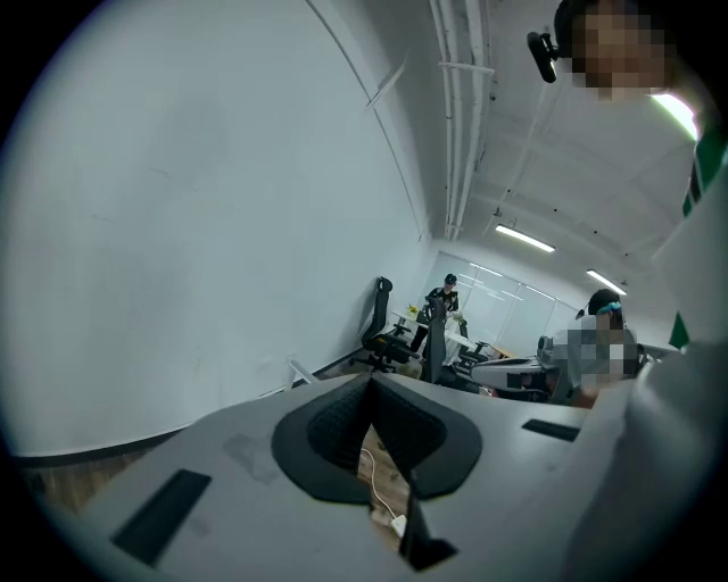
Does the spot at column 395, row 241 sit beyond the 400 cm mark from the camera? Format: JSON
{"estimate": false}

